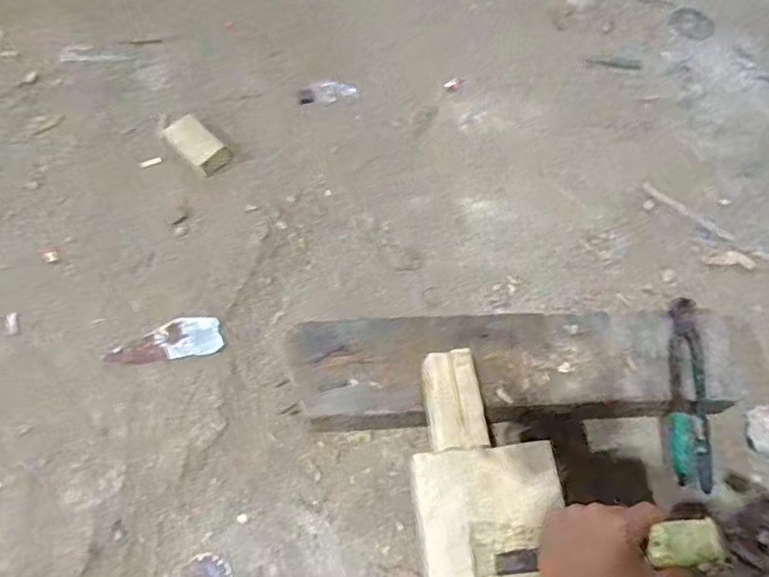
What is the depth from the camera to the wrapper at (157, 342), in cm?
72.3
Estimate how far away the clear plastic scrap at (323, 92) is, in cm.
95.5
